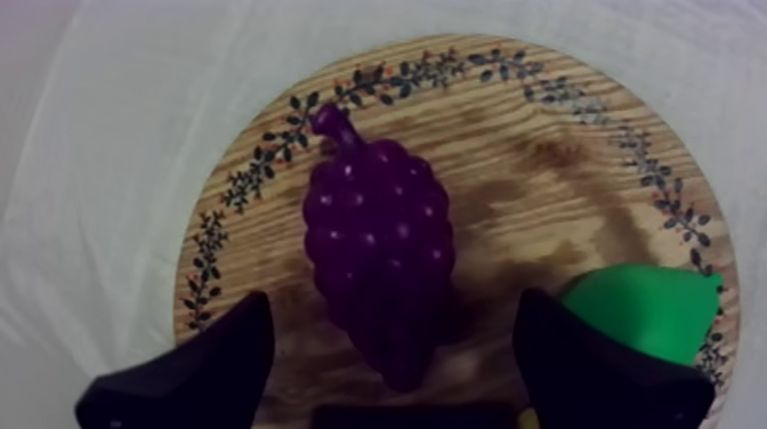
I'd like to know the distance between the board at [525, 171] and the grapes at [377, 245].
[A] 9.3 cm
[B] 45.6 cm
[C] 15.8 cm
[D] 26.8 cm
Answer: [A] 9.3 cm
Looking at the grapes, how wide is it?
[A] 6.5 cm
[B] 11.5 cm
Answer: [A] 6.5 cm
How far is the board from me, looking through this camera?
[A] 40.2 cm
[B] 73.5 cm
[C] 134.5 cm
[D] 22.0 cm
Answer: [D] 22.0 cm
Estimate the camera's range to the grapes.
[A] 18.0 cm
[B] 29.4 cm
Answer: [A] 18.0 cm
